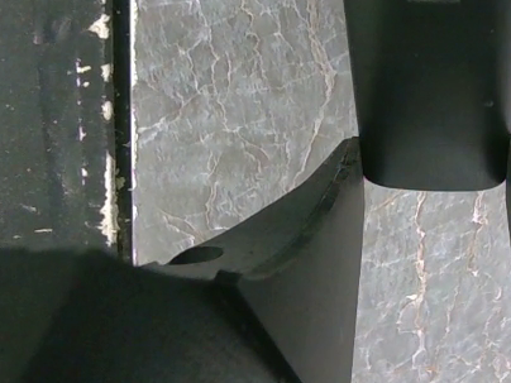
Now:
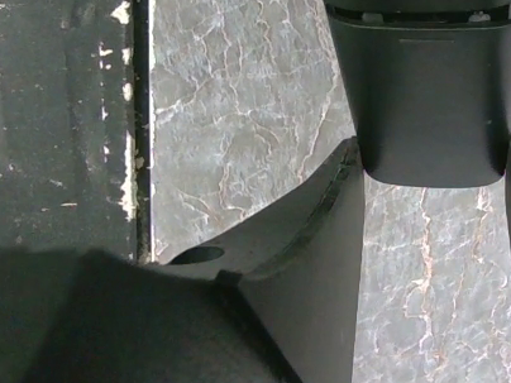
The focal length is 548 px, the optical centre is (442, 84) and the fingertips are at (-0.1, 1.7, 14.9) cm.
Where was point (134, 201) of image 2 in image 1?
[114, 225]
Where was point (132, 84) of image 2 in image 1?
[112, 101]
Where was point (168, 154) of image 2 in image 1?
[152, 175]
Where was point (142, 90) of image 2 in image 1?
[123, 107]
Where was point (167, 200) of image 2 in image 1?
[150, 222]
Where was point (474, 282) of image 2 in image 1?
[469, 295]
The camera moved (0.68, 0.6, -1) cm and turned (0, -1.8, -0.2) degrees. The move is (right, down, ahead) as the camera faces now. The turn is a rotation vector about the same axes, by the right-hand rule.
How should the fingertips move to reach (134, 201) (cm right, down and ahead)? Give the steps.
Same point in image 1: (114, 225)
Lens distortion: small
With the camera's turn undone = (114, 225) rotated by (0, 1.8, 0.2) degrees = (136, 221)
Disparity in y = 221 - 201 = 20 px
Pixels from centre = 221 - 84 = 137 px
Depth = (focal length × move down - pixels from centre × move ahead) / disparity = (548 × 0.6 - 137 × (-1)) / 20 = (328.8 - (-137)) / 20 = 465.8 / 20 = 23.3 cm
Right of the camera = (x - centre x) × depth / focal length = (134 - 442) × 23.3 / 548 = -13.1 cm
Down from the camera = (y - centre y) × depth / focal length = (201 - 84) × 23.3 / 548 = 5.0 cm
From the fingertips = (right, down, depth) - fingertips = (-13.1, 5.0, 23.3) - (-0.1, 1.7, 14.9) = (-13.0, 3.3, 8.4) cm
If I closed now, would that point be between the fingertips? no
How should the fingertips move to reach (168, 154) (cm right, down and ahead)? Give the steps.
Same point in image 1: (152, 175)
Lens distortion: small
With the camera's turn undone = (152, 175) rotated by (0, 1.8, 0.2) degrees = (173, 173)
Disparity in y = 173 - 154 = 19 px
Pixels from centre = 173 - 84 = 89 px
Depth = (focal length × move down - pixels from centre × move ahead) / disparity = (548 × 0.6 - 89 × (-1)) / 19 = (328.8 - (-89)) / 19 = 417.8 / 19 = 22.0 cm
Right of the camera = (x - centre x) × depth / focal length = (168 - 442) × 22.0 / 548 = -11.0 cm
Down from the camera = (y - centre y) × depth / focal length = (154 - 84) × 22.0 / 548 = 2.8 cm
From the fingertips = (right, down, depth) - fingertips = (-11.0, 2.8, 22.0) - (-0.1, 1.7, 14.9) = (-10.9, 1.1, 7.1) cm
If I closed now, would that point be between the fingertips? no
